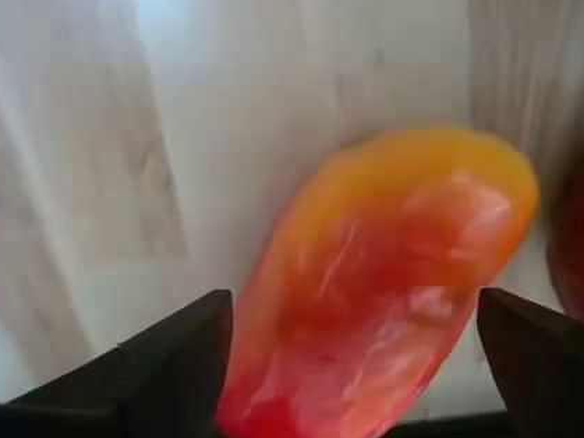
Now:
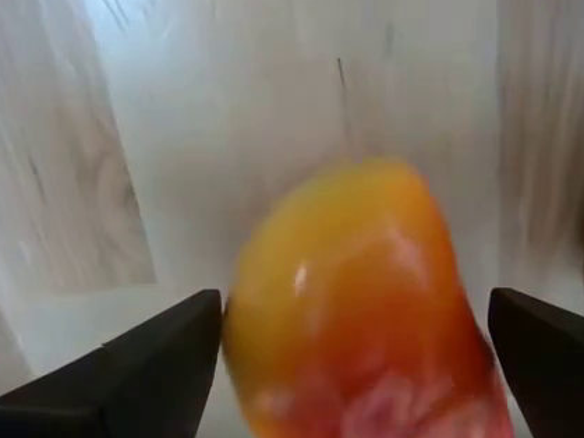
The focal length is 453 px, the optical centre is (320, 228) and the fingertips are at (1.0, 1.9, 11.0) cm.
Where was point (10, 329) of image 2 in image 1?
[69, 292]
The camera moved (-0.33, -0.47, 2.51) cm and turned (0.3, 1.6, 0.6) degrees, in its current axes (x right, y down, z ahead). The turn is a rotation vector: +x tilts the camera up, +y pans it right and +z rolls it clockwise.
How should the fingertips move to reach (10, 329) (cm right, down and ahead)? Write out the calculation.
Same point in image 1: (69, 292)
Lens distortion: small
Corrected for the turn = (69, 292) rotated by (-0.3, -1.6, -0.6) degrees = (53, 298)
Disparity in x = 53 - 10 = 43 px
Pixels from centre = 53 - 320 = -267 px
Depth = (focal length * move right - pixels from centre * move ahead) / disparity = (453 * (-0.33) - (-267) * 2.51) / 43 = (-149.49 - (-670.17)) / 43 = 520.68 / 43 = 12.1 cm
Right of the camera = (x - centre x) * depth / focal length = (10 - 320) * 12.1 / 453 = -8.3 cm
Down from the camera = (y - centre y) * depth / focal length = (329 - 228) * 12.1 / 453 = 2.7 cm
Offset = (right, down, depth) - fingertips = (-8.3, 2.7, 12.1) - (1.0, 1.9, 11.0) = (-9.3, 0.8, 1.1) cm
Between the fingers? no
